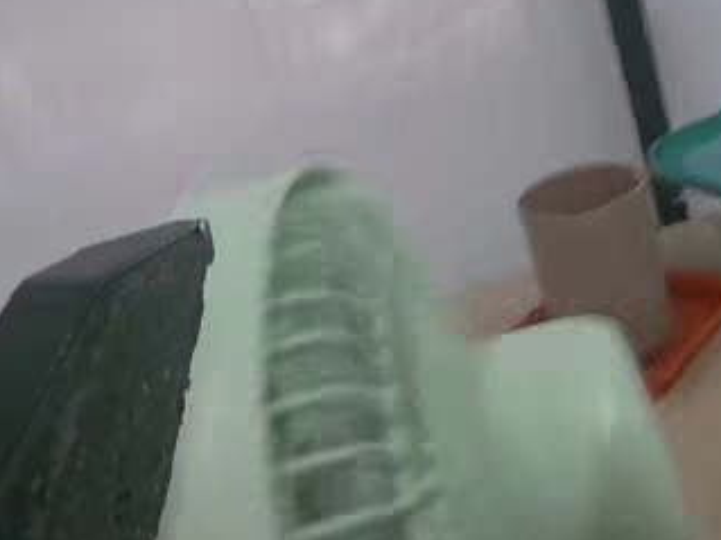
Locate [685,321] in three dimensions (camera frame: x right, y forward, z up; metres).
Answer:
(0.184, 0.490, -0.030)

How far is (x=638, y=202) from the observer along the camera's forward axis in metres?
0.43

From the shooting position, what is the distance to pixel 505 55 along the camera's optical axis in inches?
27.51

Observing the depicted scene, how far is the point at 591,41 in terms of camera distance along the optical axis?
0.69m

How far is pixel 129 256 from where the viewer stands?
0.09 meters

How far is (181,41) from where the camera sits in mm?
696

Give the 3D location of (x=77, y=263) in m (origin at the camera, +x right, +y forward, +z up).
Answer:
(-0.026, 0.085, 0.001)

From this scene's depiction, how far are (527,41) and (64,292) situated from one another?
0.66m

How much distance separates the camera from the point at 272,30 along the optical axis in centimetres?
69.3

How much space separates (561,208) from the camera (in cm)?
48.3

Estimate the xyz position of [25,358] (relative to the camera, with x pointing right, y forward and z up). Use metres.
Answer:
(-0.025, 0.071, -0.006)

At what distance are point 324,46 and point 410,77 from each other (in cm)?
7.2

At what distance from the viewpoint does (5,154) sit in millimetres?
724

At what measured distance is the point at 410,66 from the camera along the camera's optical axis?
0.70 m
